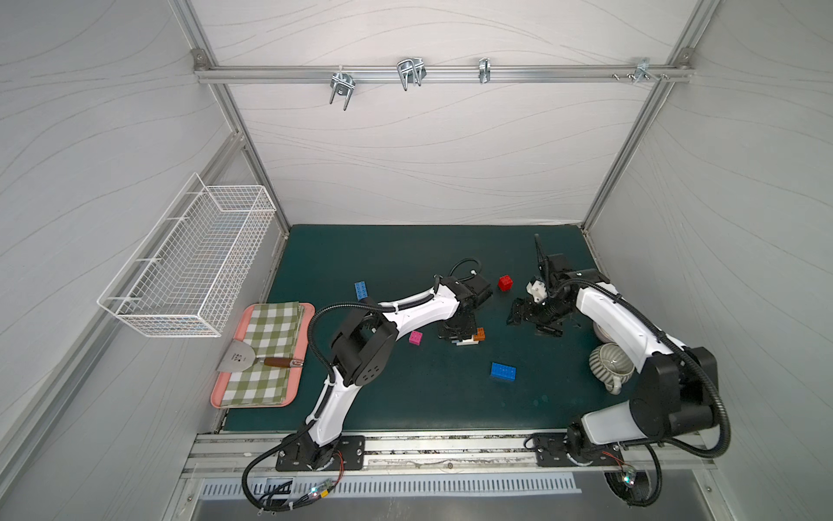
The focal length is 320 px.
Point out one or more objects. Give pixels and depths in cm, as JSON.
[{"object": "aluminium base rail", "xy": [452, 450], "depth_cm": 76.3}, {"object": "white slotted cable duct", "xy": [551, 482], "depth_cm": 71.8}]
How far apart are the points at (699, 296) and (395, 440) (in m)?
0.82
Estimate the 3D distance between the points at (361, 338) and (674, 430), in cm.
47.9
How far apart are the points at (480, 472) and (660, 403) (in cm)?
45.7
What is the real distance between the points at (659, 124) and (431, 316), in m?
0.88
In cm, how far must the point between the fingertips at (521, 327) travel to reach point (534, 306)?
10.5
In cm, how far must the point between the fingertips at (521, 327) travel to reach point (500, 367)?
12.6
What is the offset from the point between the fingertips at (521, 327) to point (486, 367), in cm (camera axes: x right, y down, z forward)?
-9.0, 11.8, 3.1
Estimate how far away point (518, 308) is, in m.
0.79
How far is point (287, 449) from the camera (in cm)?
74.5
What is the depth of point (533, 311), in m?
0.77
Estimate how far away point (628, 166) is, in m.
1.04
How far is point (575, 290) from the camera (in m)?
0.61
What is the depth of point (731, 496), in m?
0.71
